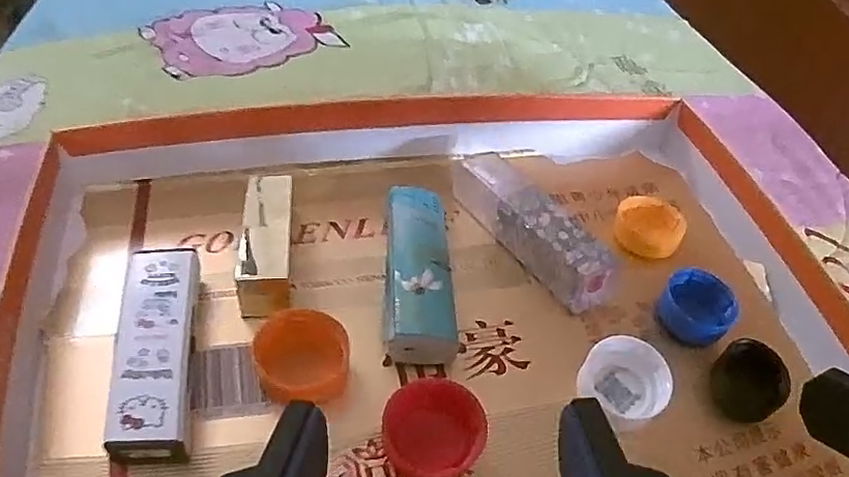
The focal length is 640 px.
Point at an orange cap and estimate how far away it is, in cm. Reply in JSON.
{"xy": [300, 352], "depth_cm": 19.4}
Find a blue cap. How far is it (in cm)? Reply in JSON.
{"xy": [698, 305], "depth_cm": 23.4}
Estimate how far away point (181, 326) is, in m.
0.189
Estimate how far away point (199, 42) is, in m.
0.361
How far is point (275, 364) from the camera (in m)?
0.189
